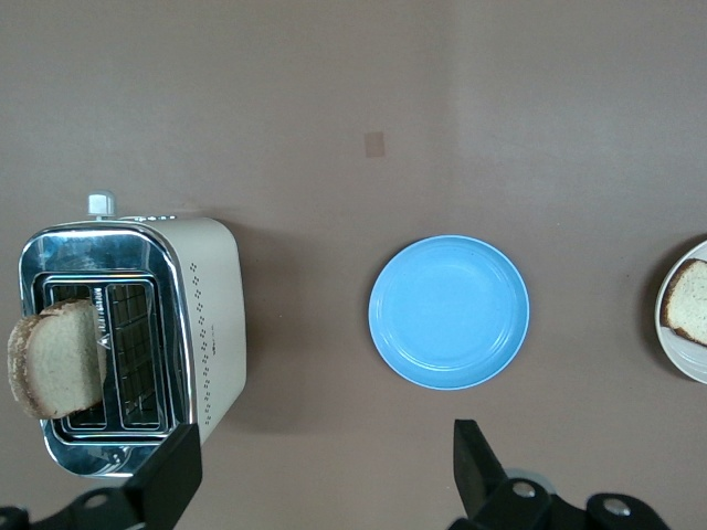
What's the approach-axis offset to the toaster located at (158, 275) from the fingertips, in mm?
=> 217 mm
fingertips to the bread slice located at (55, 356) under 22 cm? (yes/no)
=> no
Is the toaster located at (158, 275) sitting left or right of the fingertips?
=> left
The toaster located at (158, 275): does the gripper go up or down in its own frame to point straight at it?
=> up
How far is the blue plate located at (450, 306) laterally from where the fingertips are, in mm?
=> right: 128 mm
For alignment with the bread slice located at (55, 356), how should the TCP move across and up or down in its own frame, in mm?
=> left: 251 mm, then down: 30 mm
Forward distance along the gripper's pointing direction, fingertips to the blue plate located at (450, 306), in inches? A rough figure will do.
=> 15 in
